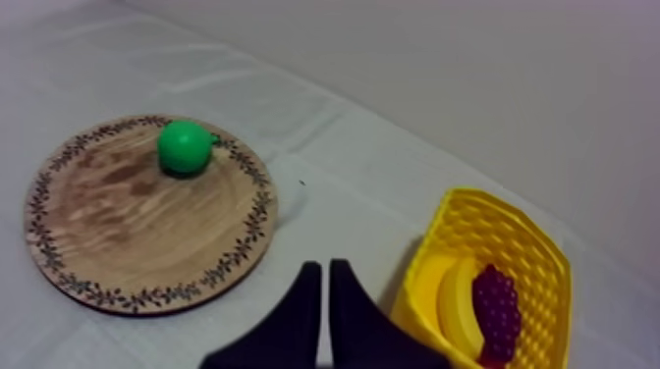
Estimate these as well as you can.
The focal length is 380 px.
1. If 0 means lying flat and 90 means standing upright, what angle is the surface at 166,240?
2 deg.
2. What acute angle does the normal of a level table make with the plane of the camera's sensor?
41 deg.
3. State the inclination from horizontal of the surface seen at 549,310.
76 deg.
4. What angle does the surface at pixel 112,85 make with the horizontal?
0 deg.
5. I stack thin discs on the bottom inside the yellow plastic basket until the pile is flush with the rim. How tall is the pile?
10.3 centimeters.
